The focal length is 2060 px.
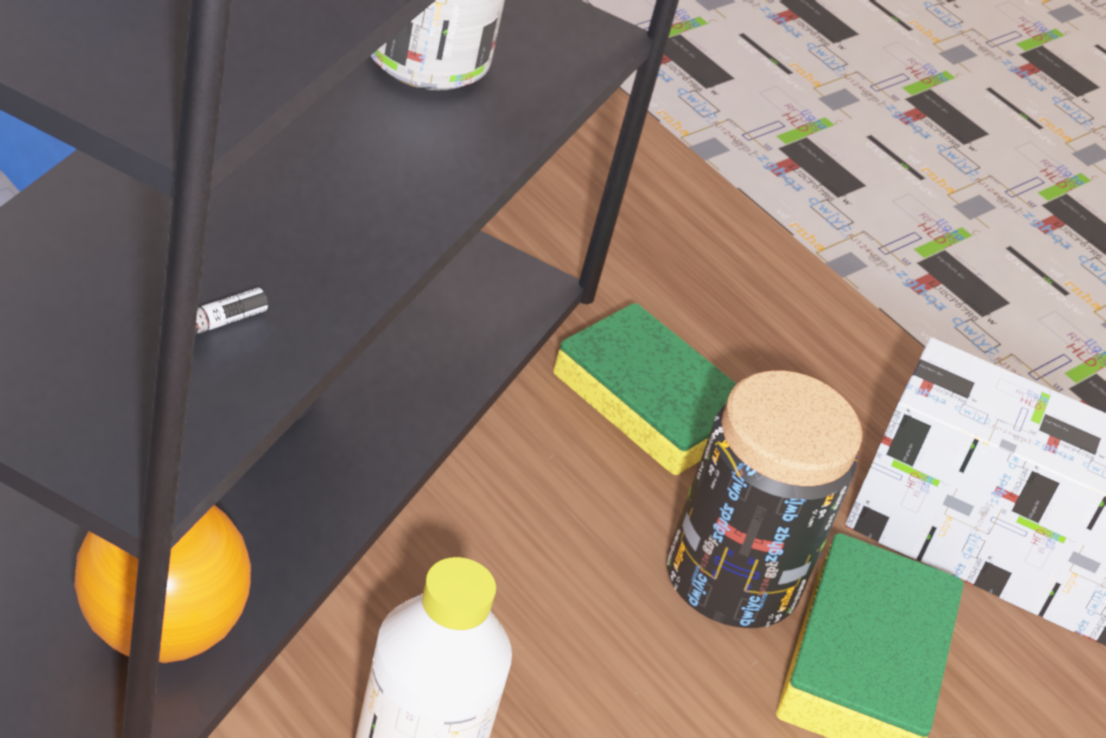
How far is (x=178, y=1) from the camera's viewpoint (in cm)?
74.3

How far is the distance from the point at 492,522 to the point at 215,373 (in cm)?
27.2

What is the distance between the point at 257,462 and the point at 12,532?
13.4 centimetres

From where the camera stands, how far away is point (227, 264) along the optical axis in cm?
92.0

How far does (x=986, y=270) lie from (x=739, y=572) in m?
1.765

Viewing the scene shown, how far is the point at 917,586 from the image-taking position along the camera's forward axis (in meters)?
1.088

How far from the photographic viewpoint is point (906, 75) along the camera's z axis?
9.972ft

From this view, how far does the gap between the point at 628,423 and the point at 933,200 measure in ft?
5.726

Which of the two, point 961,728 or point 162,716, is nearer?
point 162,716

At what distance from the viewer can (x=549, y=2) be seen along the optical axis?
3.699 feet

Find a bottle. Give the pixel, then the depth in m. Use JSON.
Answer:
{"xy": [439, 660], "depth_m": 0.886}

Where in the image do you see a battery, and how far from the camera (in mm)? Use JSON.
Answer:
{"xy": [231, 309], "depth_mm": 886}

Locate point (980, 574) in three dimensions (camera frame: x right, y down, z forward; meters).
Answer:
(0.236, 0.113, 1.135)

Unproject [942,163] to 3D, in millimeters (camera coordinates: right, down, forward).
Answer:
(547, -288, 2892)

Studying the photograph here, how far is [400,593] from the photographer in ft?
3.467

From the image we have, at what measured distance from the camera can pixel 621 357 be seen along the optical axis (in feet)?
3.882

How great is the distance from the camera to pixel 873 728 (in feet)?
3.369

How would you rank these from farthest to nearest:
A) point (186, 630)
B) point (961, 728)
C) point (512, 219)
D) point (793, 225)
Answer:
1. point (793, 225)
2. point (512, 219)
3. point (961, 728)
4. point (186, 630)

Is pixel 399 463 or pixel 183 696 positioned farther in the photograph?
pixel 399 463
